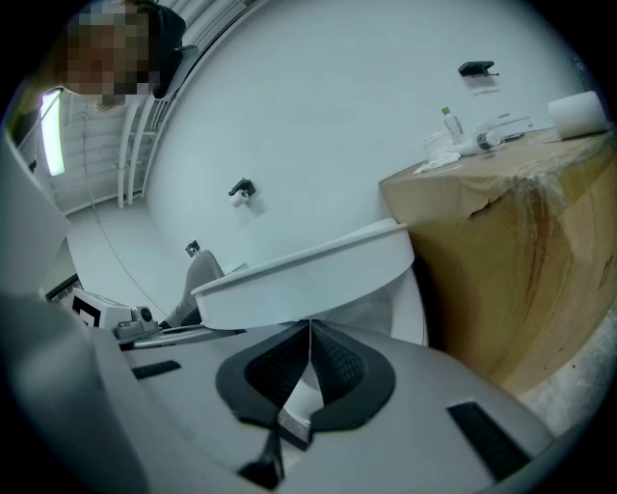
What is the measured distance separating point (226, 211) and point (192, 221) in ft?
2.090

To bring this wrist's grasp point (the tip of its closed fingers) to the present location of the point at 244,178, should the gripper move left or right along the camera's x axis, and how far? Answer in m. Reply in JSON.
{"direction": "left", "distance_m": 0.451}

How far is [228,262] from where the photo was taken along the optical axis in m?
1.395

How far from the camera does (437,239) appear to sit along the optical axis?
197mm

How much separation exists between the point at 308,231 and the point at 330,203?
0.233 meters

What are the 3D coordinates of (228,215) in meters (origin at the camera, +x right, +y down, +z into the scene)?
(-0.693, -0.281, 1.131)

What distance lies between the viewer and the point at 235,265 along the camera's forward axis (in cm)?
102.2

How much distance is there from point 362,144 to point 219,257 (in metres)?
1.600

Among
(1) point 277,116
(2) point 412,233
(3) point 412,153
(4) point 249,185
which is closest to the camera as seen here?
(2) point 412,233

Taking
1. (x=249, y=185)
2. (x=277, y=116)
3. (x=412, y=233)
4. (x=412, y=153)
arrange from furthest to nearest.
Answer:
(x=249, y=185)
(x=277, y=116)
(x=412, y=153)
(x=412, y=233)

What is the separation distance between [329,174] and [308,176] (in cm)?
12.3

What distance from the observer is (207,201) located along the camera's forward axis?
1151 mm

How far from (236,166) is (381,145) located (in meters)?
0.967

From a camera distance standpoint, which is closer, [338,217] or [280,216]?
[338,217]

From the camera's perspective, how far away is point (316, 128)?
68.2 cm

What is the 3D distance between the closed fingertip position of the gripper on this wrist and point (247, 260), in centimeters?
130.4

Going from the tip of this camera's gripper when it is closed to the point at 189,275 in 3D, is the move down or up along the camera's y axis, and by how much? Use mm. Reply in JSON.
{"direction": "down", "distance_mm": 82}

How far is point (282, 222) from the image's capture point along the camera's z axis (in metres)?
0.993

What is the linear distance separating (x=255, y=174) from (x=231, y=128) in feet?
1.401

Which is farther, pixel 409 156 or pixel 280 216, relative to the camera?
pixel 280 216

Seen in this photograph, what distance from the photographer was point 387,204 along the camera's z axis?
26.67 inches

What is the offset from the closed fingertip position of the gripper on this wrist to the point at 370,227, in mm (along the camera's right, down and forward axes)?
(277, -148, 509)

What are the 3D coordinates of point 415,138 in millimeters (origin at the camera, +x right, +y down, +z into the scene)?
(548, -570, 543)

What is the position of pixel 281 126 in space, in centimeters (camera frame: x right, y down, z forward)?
(-17.8, -74.6, 72.8)

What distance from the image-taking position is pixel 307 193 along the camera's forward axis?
2.818 feet

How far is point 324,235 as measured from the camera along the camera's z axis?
937 mm

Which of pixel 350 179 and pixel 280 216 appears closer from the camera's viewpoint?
pixel 350 179
